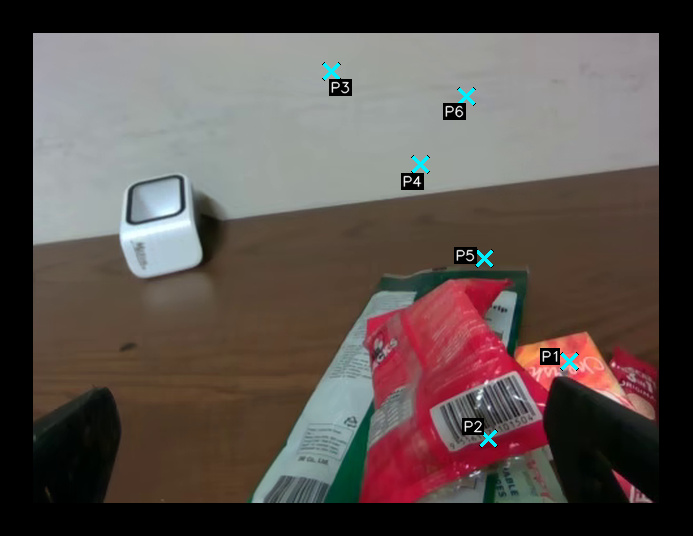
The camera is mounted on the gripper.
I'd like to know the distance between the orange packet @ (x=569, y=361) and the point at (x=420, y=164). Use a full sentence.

As the crow flies, the orange packet @ (x=569, y=361) to the point at (x=420, y=164) is 15 inches.

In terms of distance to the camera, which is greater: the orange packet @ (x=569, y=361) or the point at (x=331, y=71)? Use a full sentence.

From the camera's viewpoint, the farther of the orange packet @ (x=569, y=361) and the point at (x=331, y=71) is the point at (x=331, y=71).

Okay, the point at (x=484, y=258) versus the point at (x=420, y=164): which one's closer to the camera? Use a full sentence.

The nearer to the camera, of the point at (x=484, y=258) and the point at (x=420, y=164), is the point at (x=484, y=258).

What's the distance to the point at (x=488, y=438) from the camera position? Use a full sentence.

The point at (x=488, y=438) appears at a camera distance of 7 inches.

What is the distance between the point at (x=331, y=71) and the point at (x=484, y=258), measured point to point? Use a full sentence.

As the crow flies, the point at (x=331, y=71) to the point at (x=484, y=258) is 12 inches.

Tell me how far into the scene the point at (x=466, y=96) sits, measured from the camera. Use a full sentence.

Measured from the camera, the point at (x=466, y=96) is 21 inches away.

